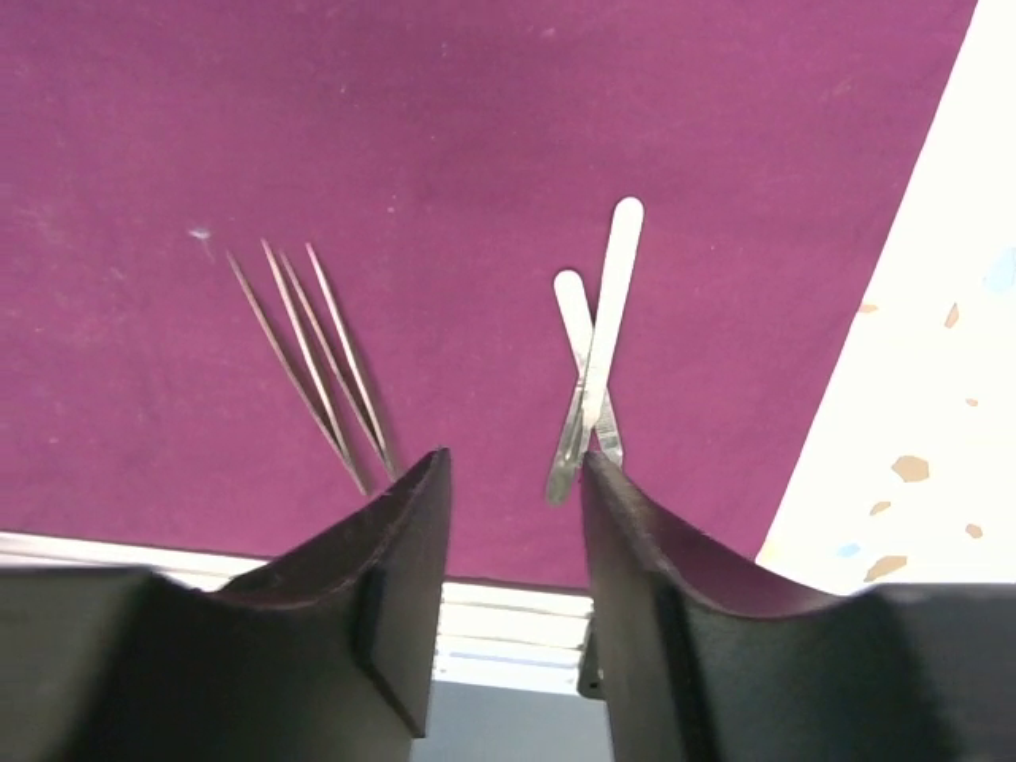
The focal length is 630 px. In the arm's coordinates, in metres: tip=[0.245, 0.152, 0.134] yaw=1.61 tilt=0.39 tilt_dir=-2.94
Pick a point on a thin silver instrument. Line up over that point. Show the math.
Thin silver instrument: pixel (626, 229)
Where the gripper would land: (538, 293)
Error right in the image ~ 0.033 m
Error up in the image ~ 0.028 m
Image right, in the arm's axes = (cos(yaw), sin(yaw)) = (cos(1.61), sin(1.61)) = (-0.039, 0.999)
Image up, in the arm's axes = (-sin(yaw), cos(yaw)) = (-0.999, -0.039)
Move = error right * image right + error up * image up = 0.033 * (-0.039, 0.999) + 0.028 * (-0.999, -0.039) = (-0.029, 0.032) m
New position = tip + move = (0.245, 0.152) + (-0.029, 0.032) = (0.216, 0.184) m
Length of the move = sqrt((-0.029)**2 + 0.032**2) = 0.043 m
Already lined up (within 0.02 m)? 0.043 >= 0.02, so no
